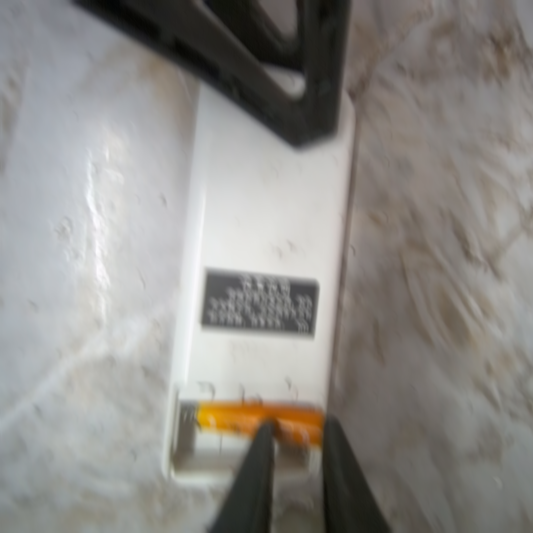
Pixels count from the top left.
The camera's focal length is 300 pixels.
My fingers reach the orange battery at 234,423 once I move 2 cm to the left, 0 cm up and 0 cm forward.
